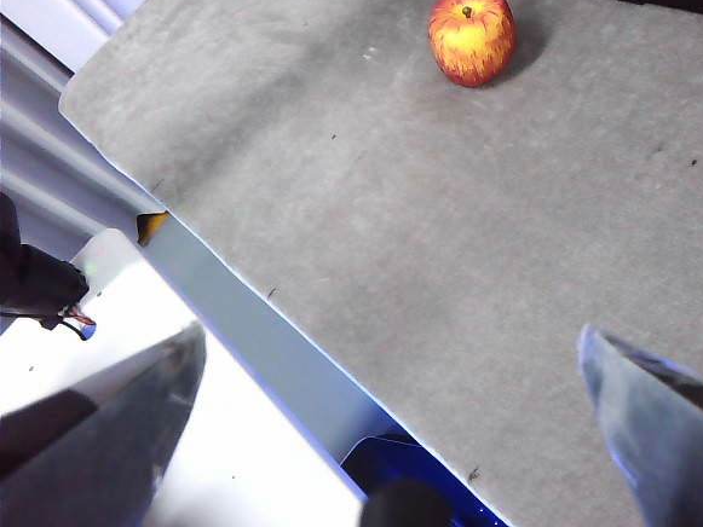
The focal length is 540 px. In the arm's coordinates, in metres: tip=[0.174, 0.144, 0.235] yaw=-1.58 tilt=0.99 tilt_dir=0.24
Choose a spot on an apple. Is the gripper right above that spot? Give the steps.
Apple: pixel (472, 28)
Spot straight below the gripper: (527, 484)
Gap right in the image ≈ 0.005 m, after correcting for the viewing angle (in raw pixels, the point is left of the landing spot)
Gap up in the image ≈ 0.308 m
Image right, in the arm's axes = (cos(yaw), sin(yaw)) = (cos(-1.58), sin(-1.58)) = (-0.009, -1.000)
Image up, in the arm's axes = (-sin(yaw), cos(yaw)) = (1.000, -0.009)
Move = gap right × image right + gap up × image up = 0.005 × (-0.009, -1.000) + 0.308 × (1.000, -0.009) = (0.308, -0.008) m
Goal = tip + move = (0.174, 0.144) + (0.308, -0.008) = (0.482, 0.136) m
Length of the move = √(0.308² + (-0.008)²) = 0.308 m
Lined up (within 0.02 m)? 0.308 ≥ 0.02, so no
